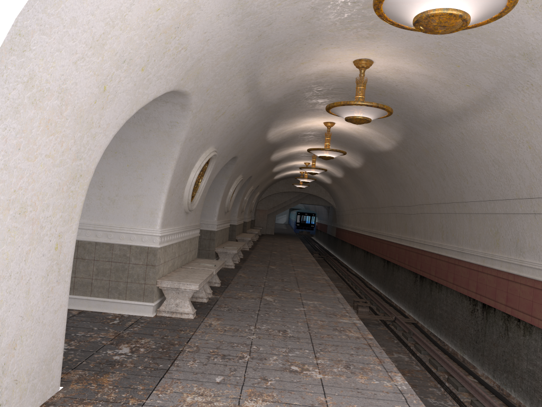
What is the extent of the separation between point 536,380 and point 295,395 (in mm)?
4713

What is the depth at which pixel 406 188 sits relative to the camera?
13402 mm

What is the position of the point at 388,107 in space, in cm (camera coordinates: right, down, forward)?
(169, -138, 675)

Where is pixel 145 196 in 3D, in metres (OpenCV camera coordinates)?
(-1.77, -0.10, 6.62)

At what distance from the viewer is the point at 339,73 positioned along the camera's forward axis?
7.72 metres

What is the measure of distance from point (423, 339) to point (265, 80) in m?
6.54

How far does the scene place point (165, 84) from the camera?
14.8ft

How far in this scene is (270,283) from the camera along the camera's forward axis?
1060 centimetres

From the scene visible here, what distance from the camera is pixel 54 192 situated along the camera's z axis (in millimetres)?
3372

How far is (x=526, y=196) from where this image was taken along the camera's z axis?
7171mm

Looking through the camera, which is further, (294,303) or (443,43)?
(294,303)

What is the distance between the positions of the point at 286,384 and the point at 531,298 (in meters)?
4.66

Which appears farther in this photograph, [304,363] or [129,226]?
[129,226]

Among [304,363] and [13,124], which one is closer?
[13,124]

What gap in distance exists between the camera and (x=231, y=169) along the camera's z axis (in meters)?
12.1

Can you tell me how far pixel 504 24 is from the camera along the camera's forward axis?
494 cm

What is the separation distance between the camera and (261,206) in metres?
32.1

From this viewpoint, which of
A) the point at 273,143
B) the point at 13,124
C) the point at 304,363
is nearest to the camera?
the point at 13,124

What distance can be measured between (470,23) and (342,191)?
21.7m

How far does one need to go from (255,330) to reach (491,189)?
4892 millimetres

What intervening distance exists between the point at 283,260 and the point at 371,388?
1131cm

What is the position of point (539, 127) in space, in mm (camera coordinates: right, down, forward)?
(3482, -978, 6084)

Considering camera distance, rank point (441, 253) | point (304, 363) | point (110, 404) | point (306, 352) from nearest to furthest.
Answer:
point (110, 404) < point (304, 363) < point (306, 352) < point (441, 253)
